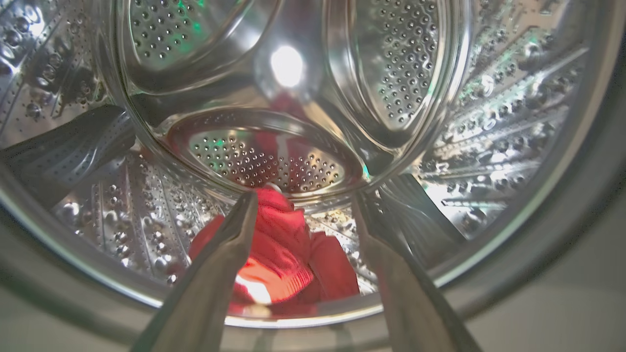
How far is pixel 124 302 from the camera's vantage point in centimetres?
15.2

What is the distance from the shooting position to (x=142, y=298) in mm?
161

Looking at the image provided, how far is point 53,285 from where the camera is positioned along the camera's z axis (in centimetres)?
12.2

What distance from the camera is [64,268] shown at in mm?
132

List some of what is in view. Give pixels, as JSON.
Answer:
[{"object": "clothes", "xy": [283, 249]}, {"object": "steel drum", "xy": [146, 210]}]

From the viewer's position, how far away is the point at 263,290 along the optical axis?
21.2cm

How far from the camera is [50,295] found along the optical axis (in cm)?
11.9

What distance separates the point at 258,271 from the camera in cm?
21.3
